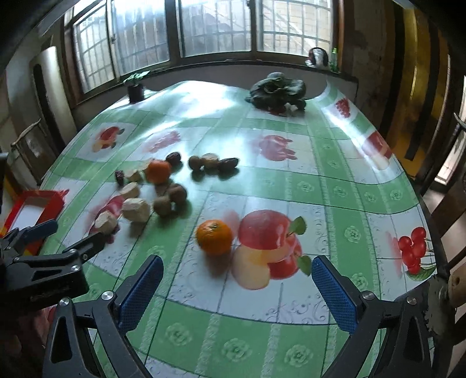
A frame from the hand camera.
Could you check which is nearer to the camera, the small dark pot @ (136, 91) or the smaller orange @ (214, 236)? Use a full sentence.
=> The nearer to the camera, of the small dark pot @ (136, 91) and the smaller orange @ (214, 236), is the smaller orange.
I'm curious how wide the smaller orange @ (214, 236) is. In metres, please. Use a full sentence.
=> For the smaller orange @ (214, 236), the width is 0.033m.
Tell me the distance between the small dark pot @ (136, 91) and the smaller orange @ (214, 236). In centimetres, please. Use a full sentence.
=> The small dark pot @ (136, 91) and the smaller orange @ (214, 236) sit about 57.0cm from each other.
